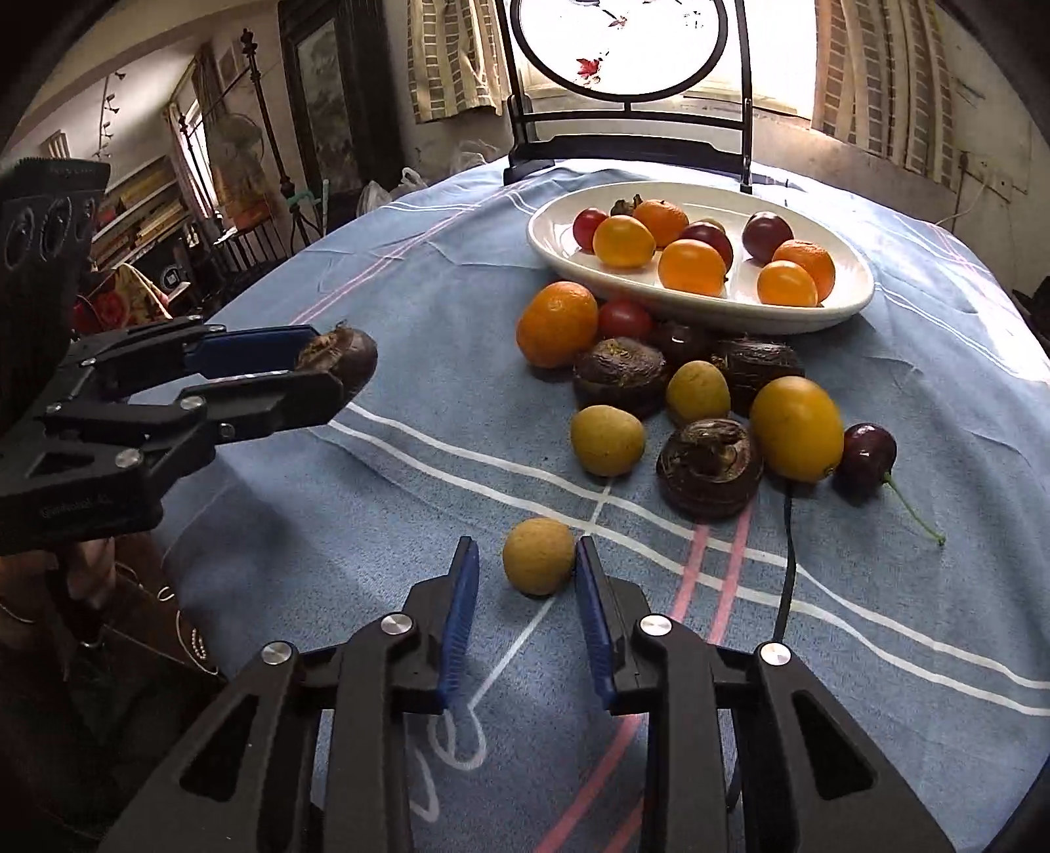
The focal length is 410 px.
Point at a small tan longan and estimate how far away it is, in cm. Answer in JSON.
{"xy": [537, 556], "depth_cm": 11.4}
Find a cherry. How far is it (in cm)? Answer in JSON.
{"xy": [867, 453], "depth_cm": 11.2}
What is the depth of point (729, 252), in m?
0.21
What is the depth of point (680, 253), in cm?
19.4
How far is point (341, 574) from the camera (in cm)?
12.1
